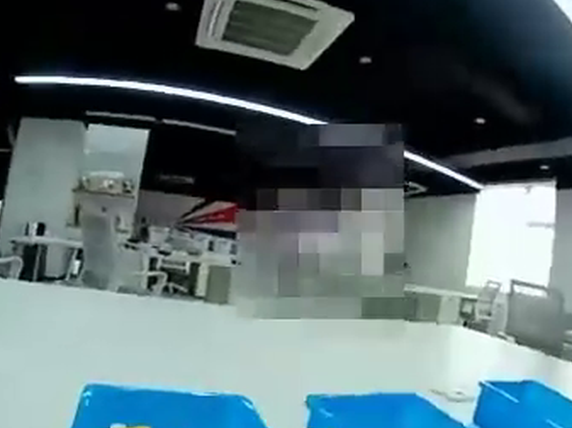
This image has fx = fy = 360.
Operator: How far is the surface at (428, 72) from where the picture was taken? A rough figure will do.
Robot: 2.8 m.
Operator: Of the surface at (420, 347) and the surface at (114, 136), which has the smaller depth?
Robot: The surface at (420, 347).
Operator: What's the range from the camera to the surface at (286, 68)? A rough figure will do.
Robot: 3.2 m.
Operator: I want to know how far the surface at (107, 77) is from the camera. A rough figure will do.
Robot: 3.2 m.
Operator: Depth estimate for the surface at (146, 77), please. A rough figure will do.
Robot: 3.4 m.
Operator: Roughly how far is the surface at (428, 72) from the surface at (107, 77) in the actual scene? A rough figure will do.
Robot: 3.1 m.
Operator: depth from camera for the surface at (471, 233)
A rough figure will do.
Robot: 5.1 m.
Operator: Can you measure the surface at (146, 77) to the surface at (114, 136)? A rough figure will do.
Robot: 0.8 m.
